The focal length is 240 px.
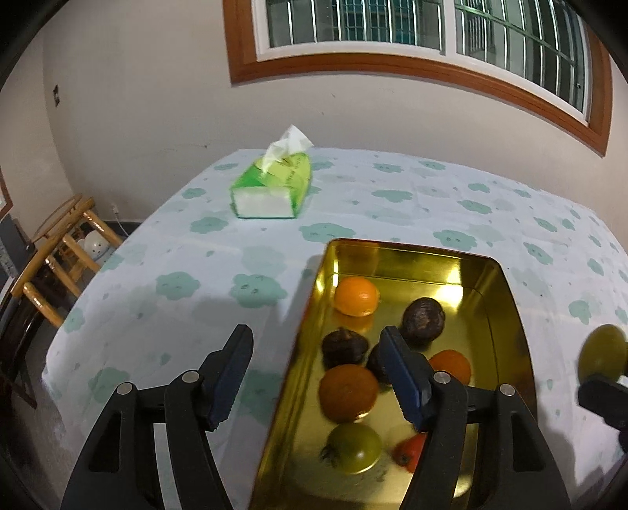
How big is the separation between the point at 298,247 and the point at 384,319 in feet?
0.45

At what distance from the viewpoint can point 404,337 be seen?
19.6cm

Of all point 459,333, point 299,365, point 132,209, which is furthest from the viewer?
point 132,209

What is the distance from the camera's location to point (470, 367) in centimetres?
14.1

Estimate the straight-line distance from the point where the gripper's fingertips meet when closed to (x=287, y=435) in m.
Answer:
0.09

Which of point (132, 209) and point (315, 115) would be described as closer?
point (315, 115)

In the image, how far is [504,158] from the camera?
576 millimetres

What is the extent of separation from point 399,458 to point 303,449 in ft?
0.22

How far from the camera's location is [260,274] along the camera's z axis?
10.39 inches

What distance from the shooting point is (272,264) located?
0.28 meters

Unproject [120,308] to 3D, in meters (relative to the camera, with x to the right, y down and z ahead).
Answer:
(-0.250, 0.056, 0.232)

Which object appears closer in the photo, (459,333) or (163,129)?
(459,333)

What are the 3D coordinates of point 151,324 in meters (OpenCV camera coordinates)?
(-0.181, 0.065, 0.217)

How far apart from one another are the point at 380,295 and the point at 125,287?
1.077 ft

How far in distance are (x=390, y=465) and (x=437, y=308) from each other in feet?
0.43

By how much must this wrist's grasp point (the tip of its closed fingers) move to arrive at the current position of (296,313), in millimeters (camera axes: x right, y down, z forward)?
(-17, 11, 95)

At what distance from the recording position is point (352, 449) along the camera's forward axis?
4.43 inches

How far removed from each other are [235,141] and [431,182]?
2.463 ft

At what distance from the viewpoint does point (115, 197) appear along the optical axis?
1244mm

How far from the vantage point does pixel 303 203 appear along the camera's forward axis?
0.37 m

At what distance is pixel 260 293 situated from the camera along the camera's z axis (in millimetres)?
245

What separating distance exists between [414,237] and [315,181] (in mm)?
217

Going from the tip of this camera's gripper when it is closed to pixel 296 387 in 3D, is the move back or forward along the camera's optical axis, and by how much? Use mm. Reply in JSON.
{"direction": "forward", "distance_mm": 28}

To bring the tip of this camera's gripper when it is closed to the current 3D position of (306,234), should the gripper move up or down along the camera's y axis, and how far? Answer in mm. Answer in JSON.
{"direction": "up", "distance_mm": 76}

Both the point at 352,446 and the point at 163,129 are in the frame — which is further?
the point at 163,129

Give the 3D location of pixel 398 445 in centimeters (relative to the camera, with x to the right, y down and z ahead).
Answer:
(6.0, 12.9, 13.1)

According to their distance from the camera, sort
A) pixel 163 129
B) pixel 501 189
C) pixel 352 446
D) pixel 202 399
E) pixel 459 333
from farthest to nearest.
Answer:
pixel 163 129 → pixel 501 189 → pixel 459 333 → pixel 352 446 → pixel 202 399
